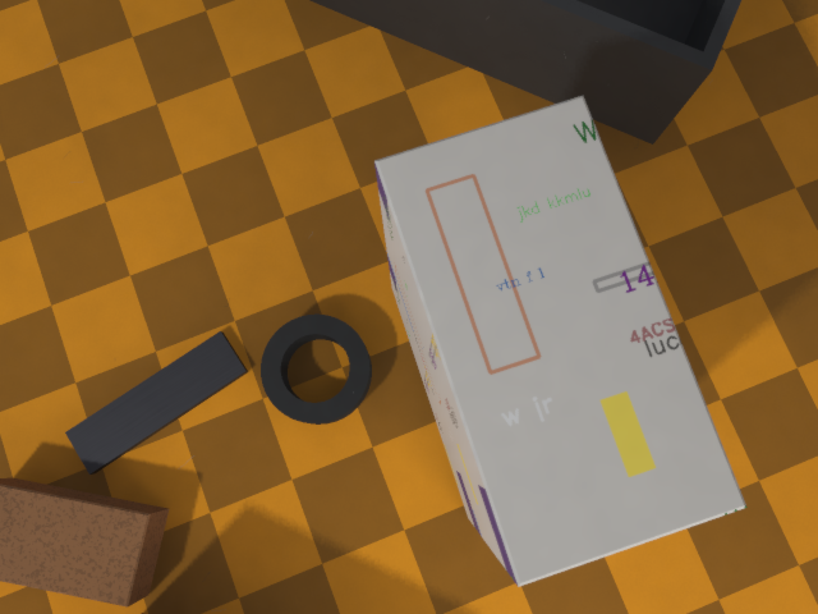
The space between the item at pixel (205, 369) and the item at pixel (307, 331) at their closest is 10 mm.
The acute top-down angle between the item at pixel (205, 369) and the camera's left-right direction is 34 deg.
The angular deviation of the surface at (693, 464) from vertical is 90 deg.
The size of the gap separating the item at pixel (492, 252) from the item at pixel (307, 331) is 21 mm.
